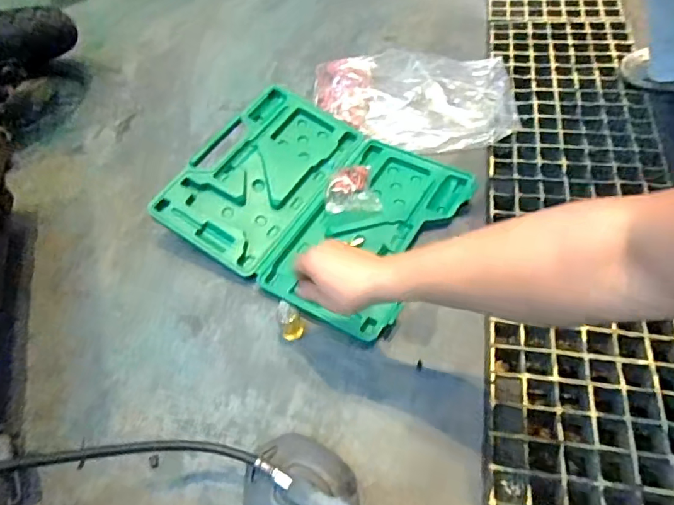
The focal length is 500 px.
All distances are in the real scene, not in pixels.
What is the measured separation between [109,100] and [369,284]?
32.96 inches

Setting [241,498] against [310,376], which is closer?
[241,498]

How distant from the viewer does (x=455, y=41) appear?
106.4 cm

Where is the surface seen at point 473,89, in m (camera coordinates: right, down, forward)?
(0.256, -0.307, 0.943)

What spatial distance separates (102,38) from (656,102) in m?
1.164

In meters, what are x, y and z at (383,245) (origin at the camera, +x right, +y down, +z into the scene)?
(0.070, -0.010, 0.755)

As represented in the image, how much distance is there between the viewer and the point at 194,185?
2.583ft

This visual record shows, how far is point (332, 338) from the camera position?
68.1 cm

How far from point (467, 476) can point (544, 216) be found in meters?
0.336

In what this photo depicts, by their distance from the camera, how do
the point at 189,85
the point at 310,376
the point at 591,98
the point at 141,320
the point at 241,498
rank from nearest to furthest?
the point at 241,498 → the point at 310,376 → the point at 141,320 → the point at 591,98 → the point at 189,85

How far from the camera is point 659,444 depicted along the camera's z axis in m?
0.571

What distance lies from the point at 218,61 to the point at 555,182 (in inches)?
28.46

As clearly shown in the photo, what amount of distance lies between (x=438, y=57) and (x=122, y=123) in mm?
641

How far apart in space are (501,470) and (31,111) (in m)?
1.135

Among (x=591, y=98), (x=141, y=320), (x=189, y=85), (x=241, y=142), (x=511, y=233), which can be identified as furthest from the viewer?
(x=189, y=85)

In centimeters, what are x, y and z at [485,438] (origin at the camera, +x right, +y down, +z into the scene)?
(17.4, 21.8, 58.6)

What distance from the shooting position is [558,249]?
1.219ft

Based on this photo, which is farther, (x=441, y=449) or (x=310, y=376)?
(x=310, y=376)

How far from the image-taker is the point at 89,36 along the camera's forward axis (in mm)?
1165

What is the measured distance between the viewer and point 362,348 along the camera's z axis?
0.668m

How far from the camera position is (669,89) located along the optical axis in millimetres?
896

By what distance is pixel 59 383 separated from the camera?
2.268 feet
